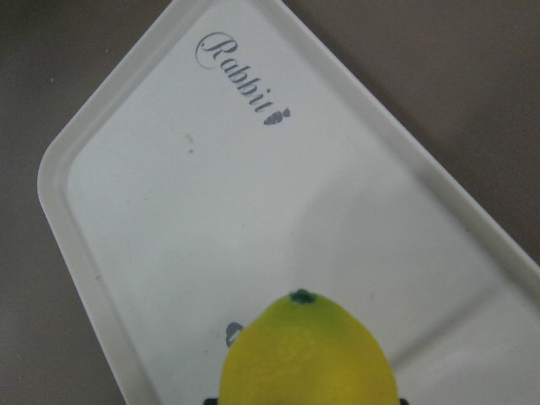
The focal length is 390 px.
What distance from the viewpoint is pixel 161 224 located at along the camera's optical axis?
253 millimetres

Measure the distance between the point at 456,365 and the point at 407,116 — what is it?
4.64 inches

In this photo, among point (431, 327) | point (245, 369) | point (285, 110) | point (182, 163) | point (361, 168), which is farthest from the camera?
point (182, 163)

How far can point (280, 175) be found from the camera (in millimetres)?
220

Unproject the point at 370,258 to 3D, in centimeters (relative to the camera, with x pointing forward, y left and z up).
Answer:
(19.3, -4.9, -2.8)

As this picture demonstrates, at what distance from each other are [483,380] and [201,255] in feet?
0.515

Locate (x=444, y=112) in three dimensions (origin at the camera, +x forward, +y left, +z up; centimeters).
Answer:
(18.8, -8.3, 4.3)

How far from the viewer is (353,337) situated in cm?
15.4

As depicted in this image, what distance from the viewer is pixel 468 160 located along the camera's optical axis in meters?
0.181

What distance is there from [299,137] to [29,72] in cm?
26.6

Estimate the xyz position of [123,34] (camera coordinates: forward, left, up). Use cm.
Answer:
(29.1, 11.0, 12.5)

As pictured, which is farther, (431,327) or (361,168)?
(361,168)

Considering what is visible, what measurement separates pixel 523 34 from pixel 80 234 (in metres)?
0.293

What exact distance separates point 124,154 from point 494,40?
231 mm

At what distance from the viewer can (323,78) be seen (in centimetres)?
21.5

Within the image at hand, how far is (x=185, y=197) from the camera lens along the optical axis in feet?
0.810

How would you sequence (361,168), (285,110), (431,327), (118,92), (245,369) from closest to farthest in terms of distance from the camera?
(245,369) → (431,327) → (361,168) → (285,110) → (118,92)

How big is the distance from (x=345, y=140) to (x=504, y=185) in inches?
3.02

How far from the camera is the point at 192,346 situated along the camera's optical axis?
232 mm

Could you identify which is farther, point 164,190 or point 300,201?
point 164,190

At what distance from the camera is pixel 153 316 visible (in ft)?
0.810

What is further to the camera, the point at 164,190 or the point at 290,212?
the point at 164,190

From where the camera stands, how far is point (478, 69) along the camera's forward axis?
183 millimetres
